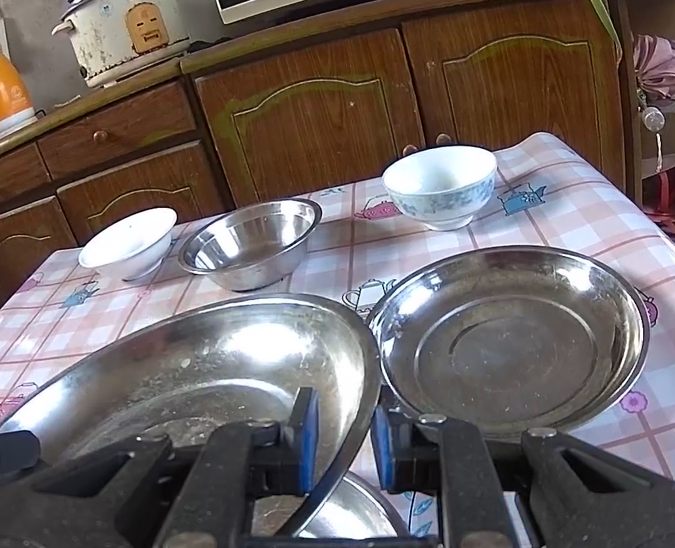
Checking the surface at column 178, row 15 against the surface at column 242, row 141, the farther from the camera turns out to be the surface at column 178, row 15.
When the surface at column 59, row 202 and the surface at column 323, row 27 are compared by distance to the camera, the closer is the surface at column 323, row 27.
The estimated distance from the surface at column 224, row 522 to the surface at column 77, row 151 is 1049 mm.
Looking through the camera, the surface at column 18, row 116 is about 1051 mm away.
